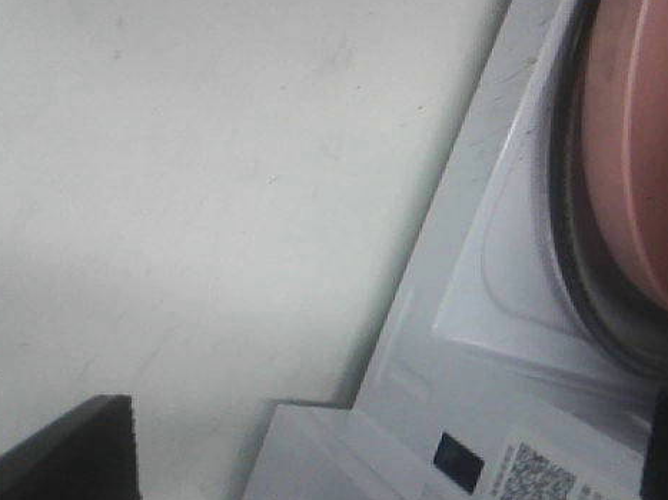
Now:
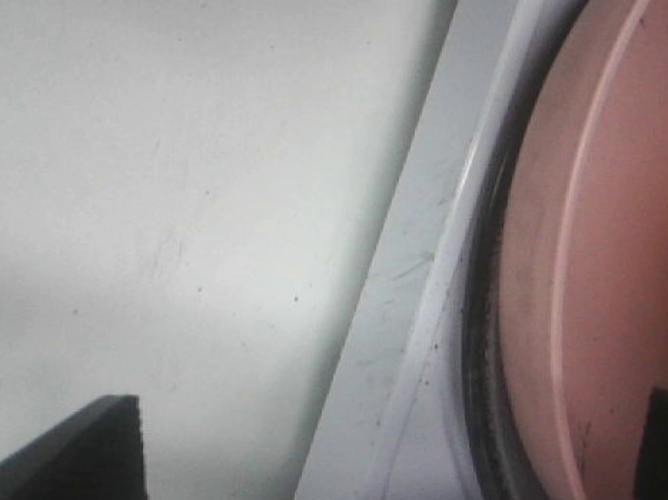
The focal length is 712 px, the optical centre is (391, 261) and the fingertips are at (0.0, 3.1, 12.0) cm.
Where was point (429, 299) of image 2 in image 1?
[530, 92]
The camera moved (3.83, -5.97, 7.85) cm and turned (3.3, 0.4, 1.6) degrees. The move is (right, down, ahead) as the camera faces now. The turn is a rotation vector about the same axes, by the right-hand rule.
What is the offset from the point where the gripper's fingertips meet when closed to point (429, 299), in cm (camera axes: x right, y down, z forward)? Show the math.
Same point in image 1: (530, 92)
Lens distortion: small
Corrected for the turn = (530, 92) rotated by (-3.3, -0.4, -1.6) degrees = (519, 131)
Disparity in y = 131 - 299 = -168 px
Pixels from centre = 131 - 261 = -130 px
Depth = (focal length * move down - pixels from centre * move ahead) / disparity = (712 * (-5.97) - (-130) * 7.85) / (-168) = (-4250.64 - (-1020.5)) / (-168) = -3230.14 / (-168) = 19.2 cm
Right of the camera = (x - centre x) * depth / focal length = (429 - 391) * 19.2 / 712 = 1.0 cm
Down from the camera = (y - centre y) * depth / focal length = (299 - 261) * 19.2 / 712 = 1.0 cm
From the fingertips = (right, down, depth) - fingertips = (1.0, 1.0, 19.2) - (0.0, 3.1, 12.0) = (1.0, -2.1, 7.2) cm
Between the fingers? no
